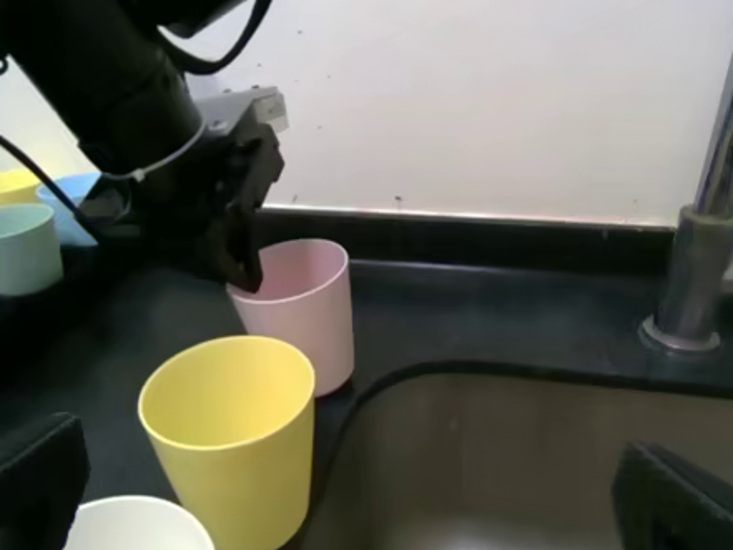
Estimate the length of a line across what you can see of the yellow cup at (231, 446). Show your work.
True size ≈ 6.7 cm
Edge pixels: (153, 446), (311, 446)
Size in the image = 311 - 153 = 158 px
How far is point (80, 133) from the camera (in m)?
0.242
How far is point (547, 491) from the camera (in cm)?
39.6
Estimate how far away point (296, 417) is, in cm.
22.4
